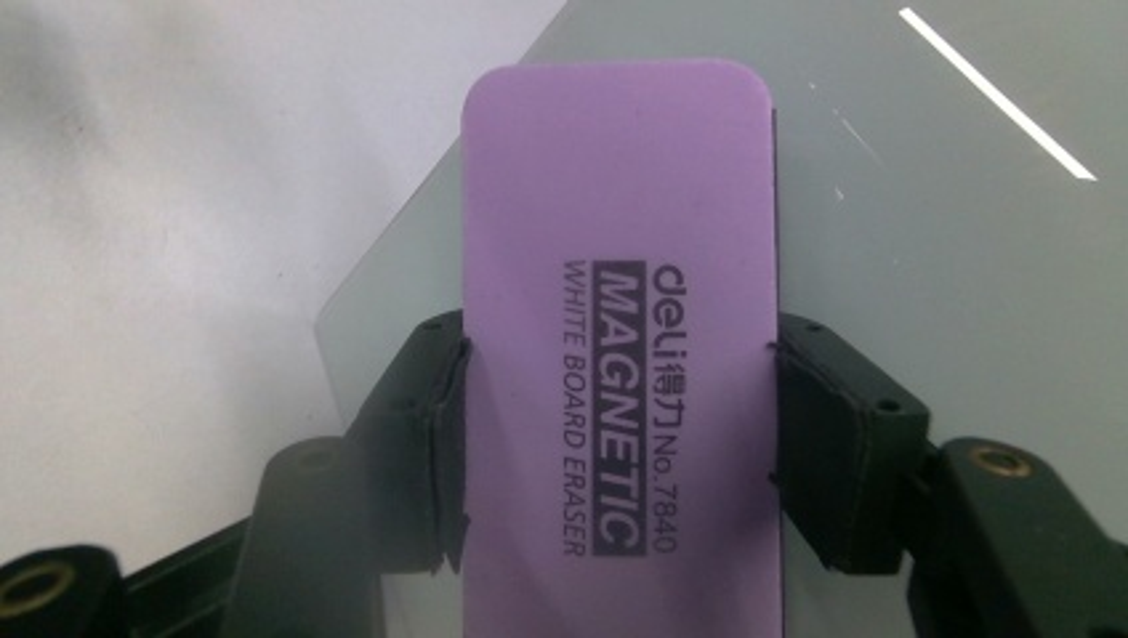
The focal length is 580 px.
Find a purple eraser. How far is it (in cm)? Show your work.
Pixel: (621, 174)
Endpoints: (474, 349), (770, 349)
Size in pixels = 770 - 474 = 296 px
Physical size ≈ 4.1 cm
Distance from the camera = focal length × physical size / size in pixels = 580 × 4.1 / 296 = 8.0 cm
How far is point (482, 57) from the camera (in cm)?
34.9
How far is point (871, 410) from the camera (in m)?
0.064
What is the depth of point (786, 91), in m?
0.119
